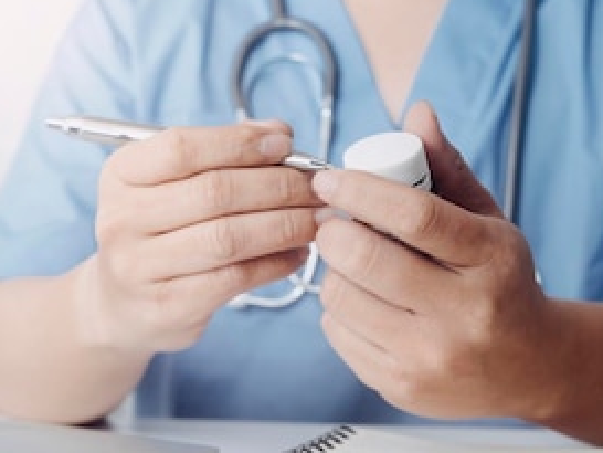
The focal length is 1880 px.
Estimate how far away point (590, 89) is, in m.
1.09
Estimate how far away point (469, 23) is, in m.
1.10
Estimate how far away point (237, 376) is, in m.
1.09
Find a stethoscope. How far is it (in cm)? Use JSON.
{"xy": [325, 69], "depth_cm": 107.9}
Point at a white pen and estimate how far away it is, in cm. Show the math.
Location: (144, 131)
Endpoints: (45, 120), (334, 166)
Span in the image = sqrt((334 - 45)**2 + (166 - 120)**2) = 293 px
Real span ~ 12.4 cm
Depth = focal length * real span / span in the image = 1880 * 12.4 / 293 = 79.6 cm
